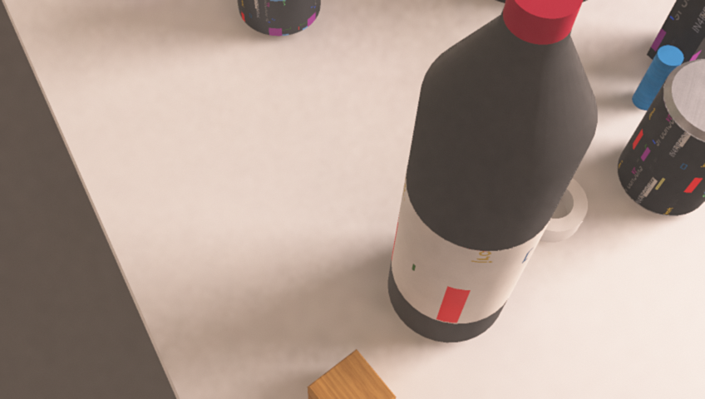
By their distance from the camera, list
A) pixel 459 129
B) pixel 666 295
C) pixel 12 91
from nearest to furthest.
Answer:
pixel 459 129 → pixel 666 295 → pixel 12 91

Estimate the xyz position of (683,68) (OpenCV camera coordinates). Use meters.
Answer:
(0.234, -0.092, 0.565)

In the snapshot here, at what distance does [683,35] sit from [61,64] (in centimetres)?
52.5

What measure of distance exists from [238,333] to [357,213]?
13.1 centimetres

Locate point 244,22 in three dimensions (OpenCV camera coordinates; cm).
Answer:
(-9.5, -15.7, 70.8)

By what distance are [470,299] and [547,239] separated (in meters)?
0.14

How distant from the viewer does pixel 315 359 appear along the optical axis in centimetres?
56.8

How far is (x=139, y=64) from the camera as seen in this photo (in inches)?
27.16

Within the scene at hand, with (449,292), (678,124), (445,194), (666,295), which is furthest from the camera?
(666,295)

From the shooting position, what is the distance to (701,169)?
1.861 feet

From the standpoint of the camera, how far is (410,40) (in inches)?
28.01

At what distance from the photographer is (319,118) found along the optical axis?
668 mm

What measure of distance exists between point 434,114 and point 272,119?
0.30 meters

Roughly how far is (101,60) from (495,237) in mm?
419

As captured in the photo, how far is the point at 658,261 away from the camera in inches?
24.15

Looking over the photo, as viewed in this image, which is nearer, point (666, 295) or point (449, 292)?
point (449, 292)

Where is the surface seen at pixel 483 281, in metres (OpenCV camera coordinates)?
(0.078, 0.049, 0.479)

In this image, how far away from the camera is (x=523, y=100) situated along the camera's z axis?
0.35m

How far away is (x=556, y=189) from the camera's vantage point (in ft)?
1.30

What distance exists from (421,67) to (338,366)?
0.29 metres

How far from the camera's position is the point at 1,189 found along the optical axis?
1424 mm

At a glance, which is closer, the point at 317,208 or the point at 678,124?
the point at 678,124

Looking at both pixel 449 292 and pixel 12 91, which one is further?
pixel 12 91
